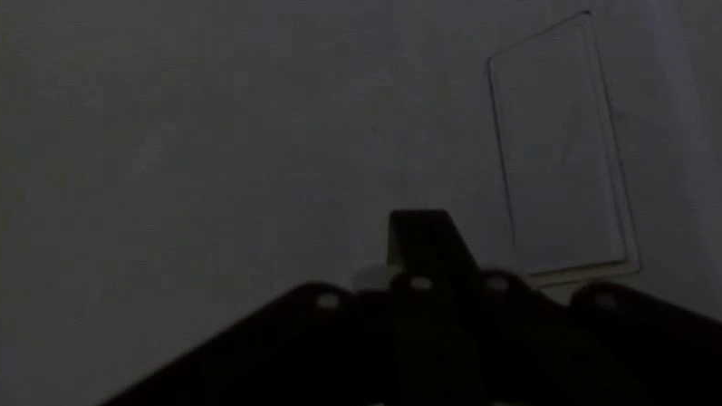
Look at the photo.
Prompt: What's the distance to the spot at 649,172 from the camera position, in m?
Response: 0.162

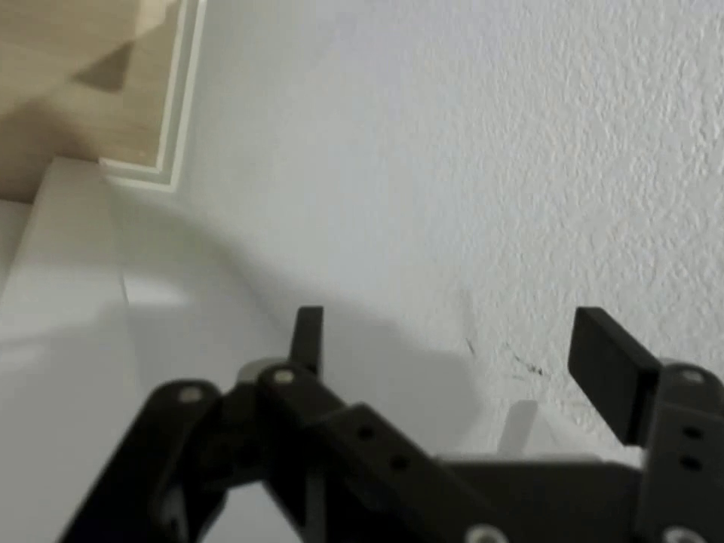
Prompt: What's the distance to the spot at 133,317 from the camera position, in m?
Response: 0.464

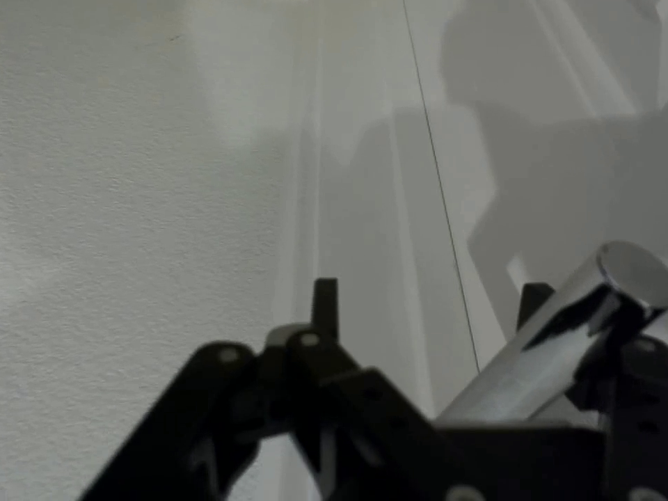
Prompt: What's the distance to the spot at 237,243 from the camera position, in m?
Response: 0.462

